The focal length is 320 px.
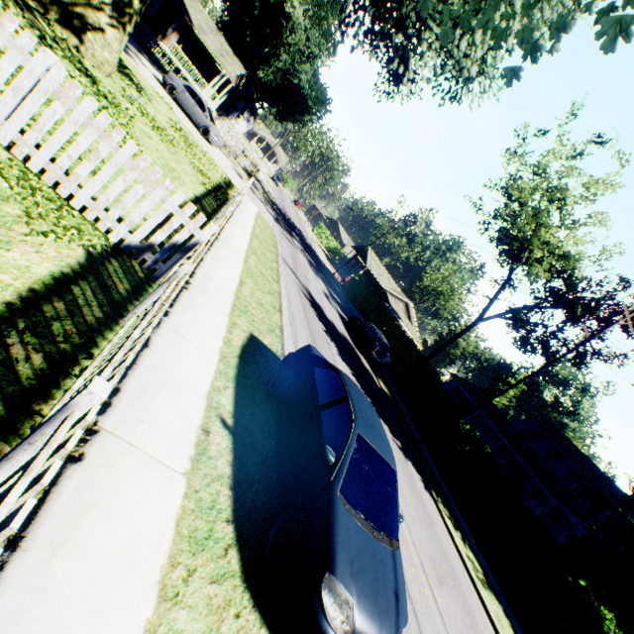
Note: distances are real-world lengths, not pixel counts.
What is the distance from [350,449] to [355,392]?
4.30 ft

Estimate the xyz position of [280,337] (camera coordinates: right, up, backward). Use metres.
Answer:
(-1.04, -0.58, -9.10)

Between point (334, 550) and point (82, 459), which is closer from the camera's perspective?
point (82, 459)

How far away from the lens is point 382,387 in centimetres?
1811

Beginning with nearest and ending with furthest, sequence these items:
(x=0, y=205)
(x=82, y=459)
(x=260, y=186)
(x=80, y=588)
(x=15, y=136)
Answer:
1. (x=80, y=588)
2. (x=82, y=459)
3. (x=0, y=205)
4. (x=15, y=136)
5. (x=260, y=186)

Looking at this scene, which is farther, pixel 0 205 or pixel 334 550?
pixel 0 205

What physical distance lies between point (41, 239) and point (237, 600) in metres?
4.84

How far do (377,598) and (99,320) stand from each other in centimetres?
468

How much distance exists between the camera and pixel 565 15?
18.9 feet

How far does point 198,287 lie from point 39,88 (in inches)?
146

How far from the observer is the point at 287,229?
98.7 ft

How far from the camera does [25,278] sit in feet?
11.7

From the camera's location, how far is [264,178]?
1882 inches

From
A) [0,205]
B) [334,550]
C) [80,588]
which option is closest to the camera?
[80,588]

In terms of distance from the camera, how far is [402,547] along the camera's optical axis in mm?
7309

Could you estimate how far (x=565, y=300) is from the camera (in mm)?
25516

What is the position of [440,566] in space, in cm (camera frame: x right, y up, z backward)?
(332, -670, -852)

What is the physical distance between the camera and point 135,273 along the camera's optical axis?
536 cm

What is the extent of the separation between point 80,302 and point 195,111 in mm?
22286

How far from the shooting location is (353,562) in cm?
349

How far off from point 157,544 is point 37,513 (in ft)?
3.35

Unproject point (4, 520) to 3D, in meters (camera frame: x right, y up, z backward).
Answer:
(-1.36, -0.88, -1.38)

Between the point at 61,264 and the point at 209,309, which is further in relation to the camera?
the point at 209,309
